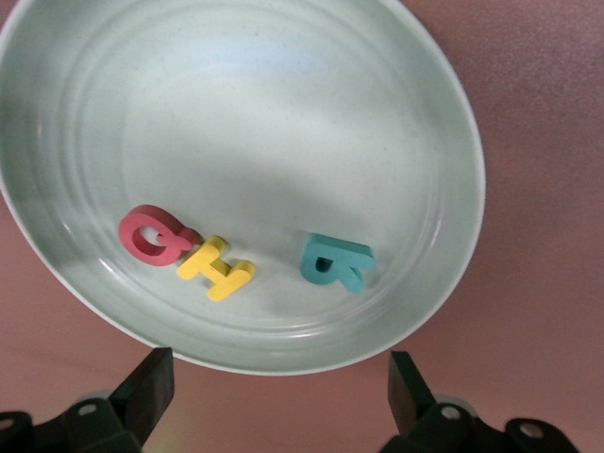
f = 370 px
Operator: How far are the pincers' tips from the smaller red letter?
Robot: 7.9 centimeters
